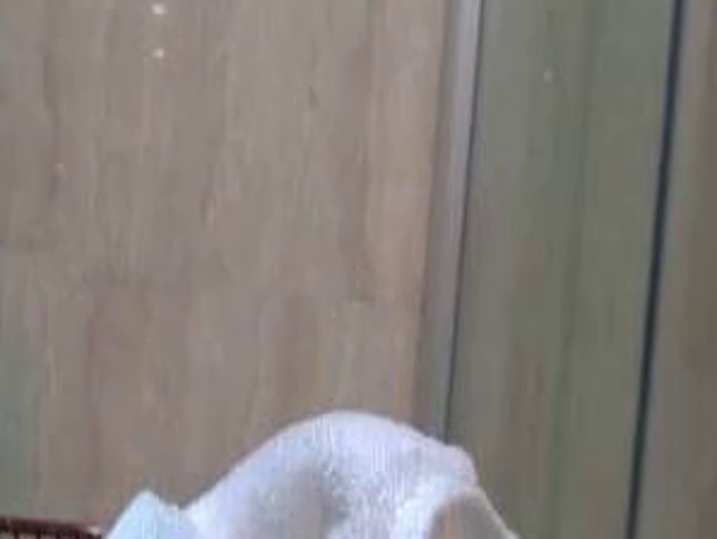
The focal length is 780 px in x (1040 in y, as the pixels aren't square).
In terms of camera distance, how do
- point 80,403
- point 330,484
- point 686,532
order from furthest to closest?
1. point 80,403
2. point 686,532
3. point 330,484

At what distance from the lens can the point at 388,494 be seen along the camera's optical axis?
0.192m

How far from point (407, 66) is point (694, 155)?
1.414 ft

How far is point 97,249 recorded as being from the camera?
817 millimetres

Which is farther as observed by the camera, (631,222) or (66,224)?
(66,224)

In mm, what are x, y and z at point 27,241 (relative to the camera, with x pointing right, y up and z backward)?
(-337, 20, -803)

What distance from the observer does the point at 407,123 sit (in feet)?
2.953

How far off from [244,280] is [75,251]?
0.174 metres

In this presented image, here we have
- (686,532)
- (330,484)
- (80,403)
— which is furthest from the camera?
(80,403)

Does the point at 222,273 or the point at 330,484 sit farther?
the point at 222,273

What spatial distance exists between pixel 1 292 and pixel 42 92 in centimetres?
15.8

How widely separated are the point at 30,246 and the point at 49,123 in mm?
96

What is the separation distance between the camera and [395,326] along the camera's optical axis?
2.914 feet

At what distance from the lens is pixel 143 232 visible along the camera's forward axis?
82.9 centimetres

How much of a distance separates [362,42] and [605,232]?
0.380 metres

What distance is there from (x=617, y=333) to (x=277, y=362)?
1.308 feet

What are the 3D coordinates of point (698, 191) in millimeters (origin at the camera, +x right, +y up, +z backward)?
(223, 38, -515)

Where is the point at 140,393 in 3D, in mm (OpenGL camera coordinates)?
(-229, -99, -821)

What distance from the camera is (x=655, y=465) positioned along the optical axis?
1.687 ft

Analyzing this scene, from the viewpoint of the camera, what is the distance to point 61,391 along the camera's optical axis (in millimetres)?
803

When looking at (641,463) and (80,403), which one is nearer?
(641,463)

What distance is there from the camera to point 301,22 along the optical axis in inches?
34.49

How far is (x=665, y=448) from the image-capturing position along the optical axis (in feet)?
1.670
